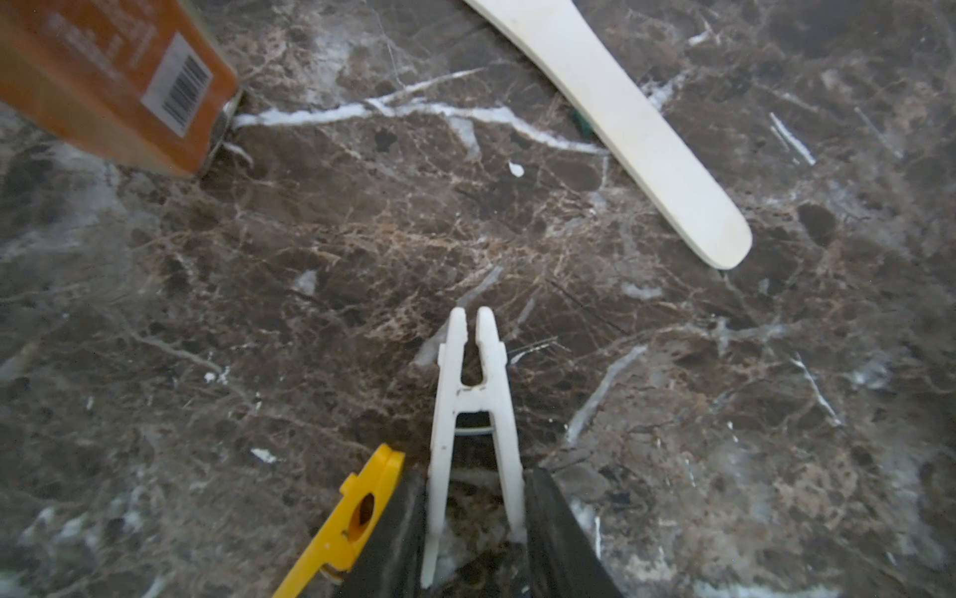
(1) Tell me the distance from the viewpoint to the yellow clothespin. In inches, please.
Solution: Roughly 3.4 inches.
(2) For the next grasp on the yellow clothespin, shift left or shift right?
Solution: Left.
